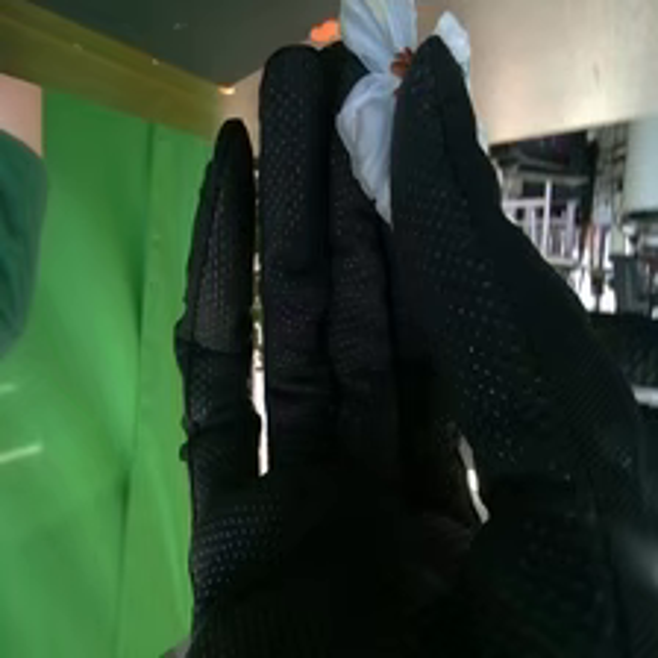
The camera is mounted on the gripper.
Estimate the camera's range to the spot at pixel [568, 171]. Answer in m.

approx. 2.44 m

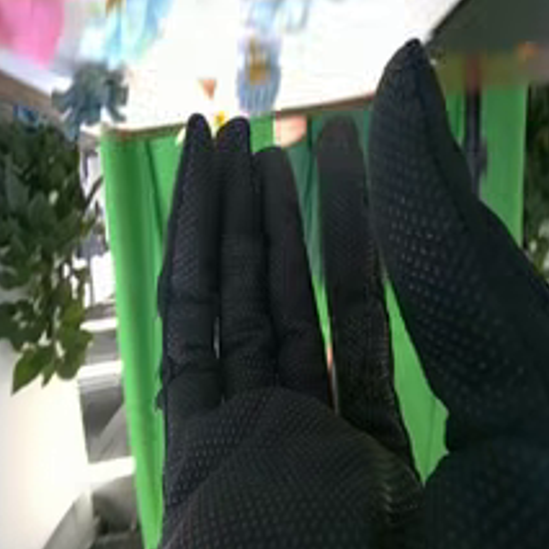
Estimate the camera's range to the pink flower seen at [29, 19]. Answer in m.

approx. 0.14 m

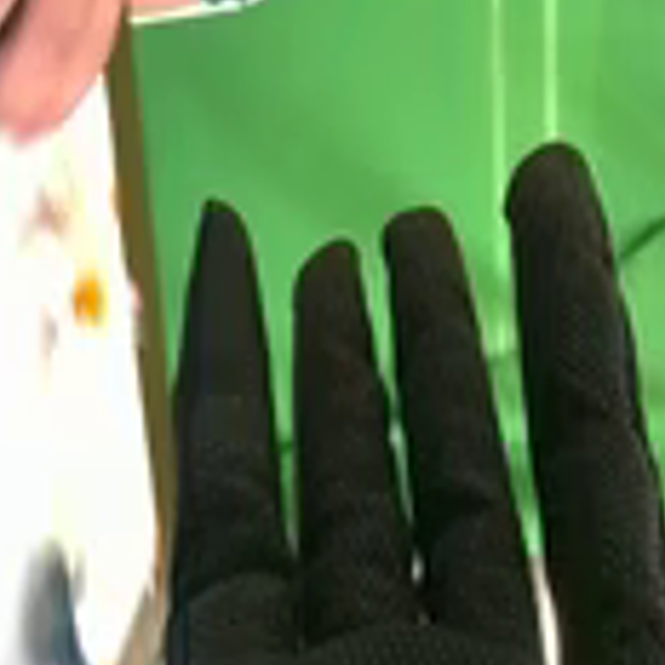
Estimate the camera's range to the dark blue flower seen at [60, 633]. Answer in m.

approx. 0.32 m

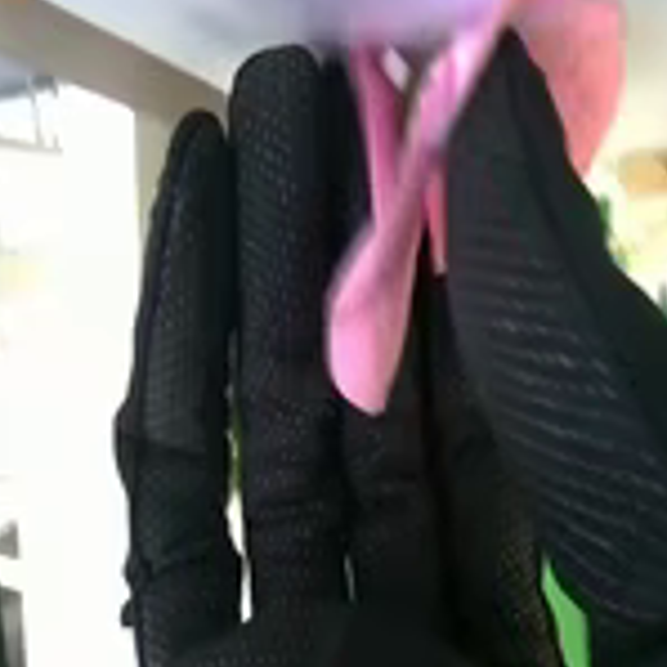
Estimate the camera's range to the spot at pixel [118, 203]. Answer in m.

approx. 2.58 m

